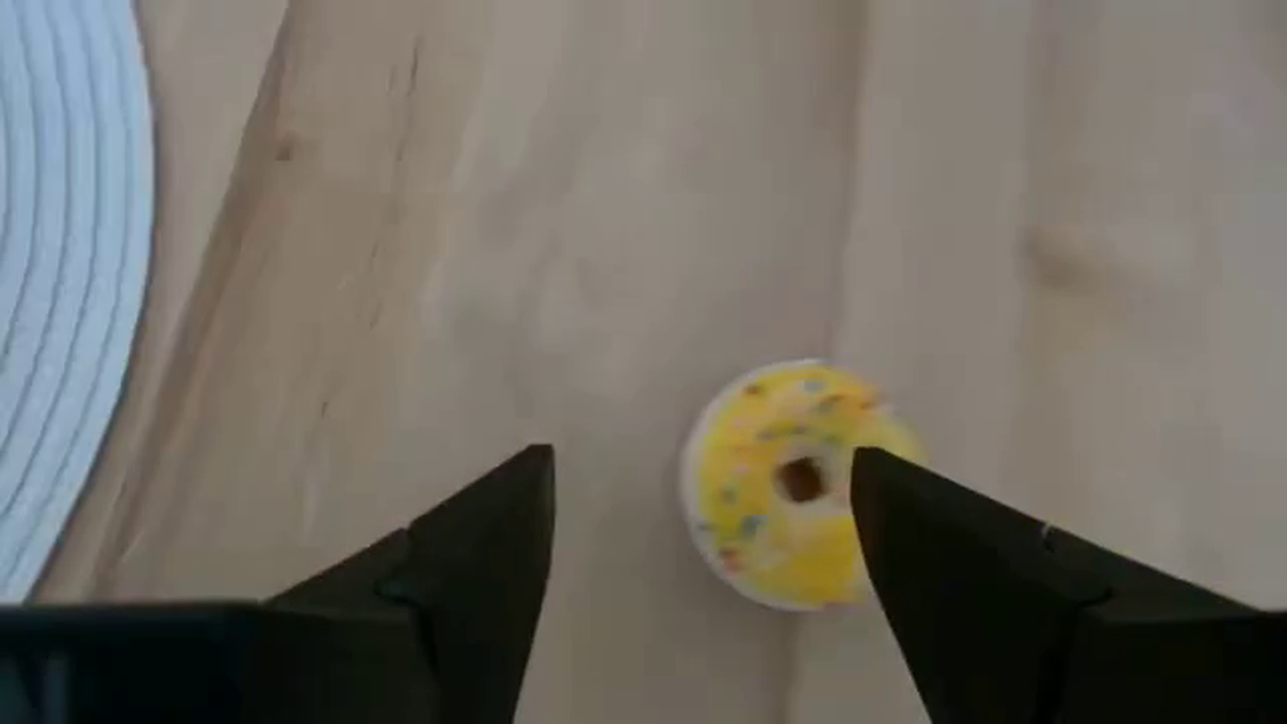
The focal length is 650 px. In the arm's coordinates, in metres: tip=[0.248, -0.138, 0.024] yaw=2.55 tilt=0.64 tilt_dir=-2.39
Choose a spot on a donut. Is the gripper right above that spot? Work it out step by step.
Donut: at (789, 421)
Going straight down, the gripper lands at: (685, 492)
Gap right in the picture ~ 0.022 m
Gap up in the picture ~ 0.015 m
Picture right, in the arm's axes = (cos(yaw), sin(yaw)) = (cos(2.55), sin(2.55)) = (-0.830, 0.558)
Picture up, in the arm's axes = (-sin(yaw), cos(yaw)) = (-0.558, -0.830)
Move = gap right * picture right + gap up * picture up = 0.022 * (-0.830, 0.558) + 0.015 * (-0.558, -0.830) = (-0.027, 0.000) m
Target = tip + move = (0.248, -0.138) + (-0.027, 0.000) = (0.221, -0.138) m
Distance to move = sqrt((-0.027)**2 + 0.000**2) = 0.027 m
Lined up (within 0.02 m)? 0.027 >= 0.02, so no
